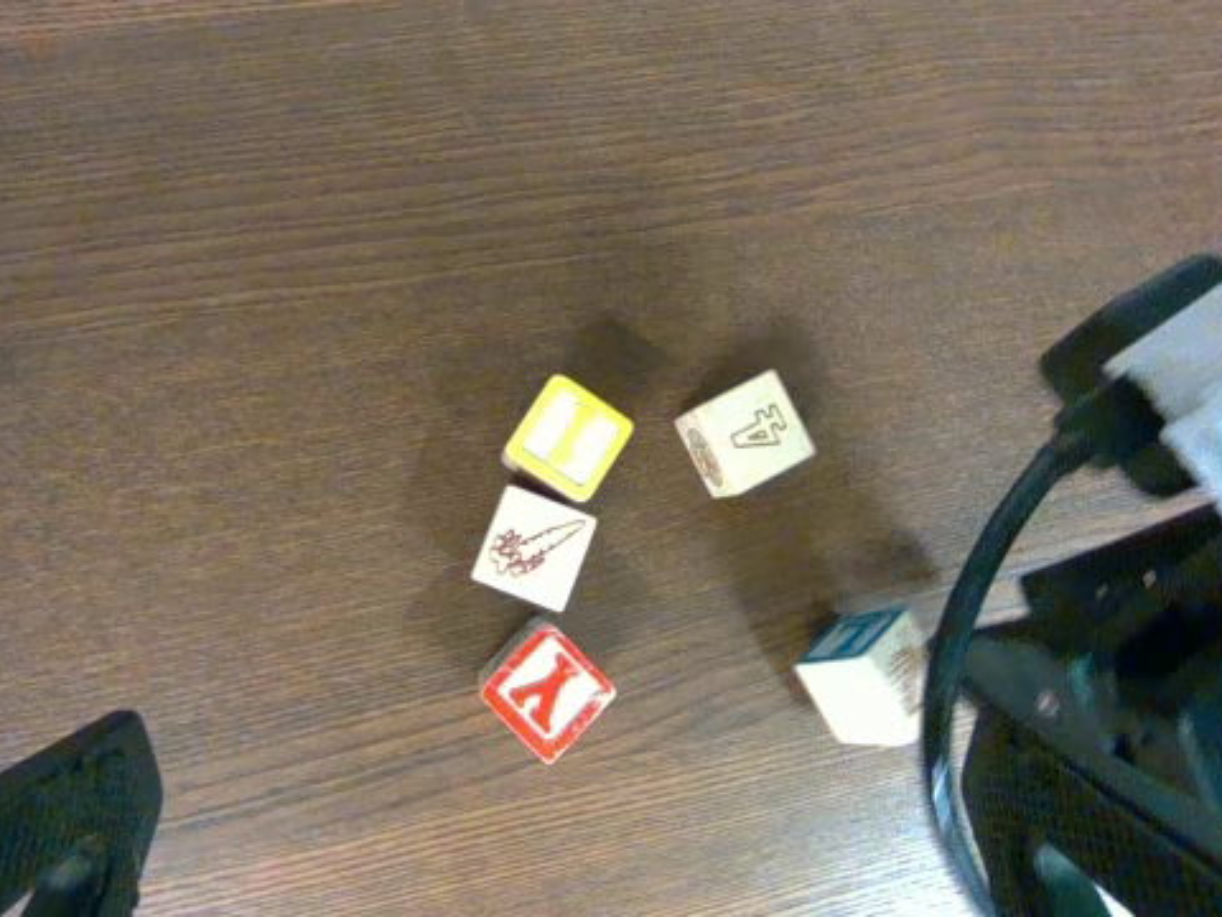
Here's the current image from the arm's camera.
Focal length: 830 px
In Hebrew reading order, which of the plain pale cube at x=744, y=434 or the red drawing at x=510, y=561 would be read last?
the red drawing

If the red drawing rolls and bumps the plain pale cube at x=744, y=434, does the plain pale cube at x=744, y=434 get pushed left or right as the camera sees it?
right

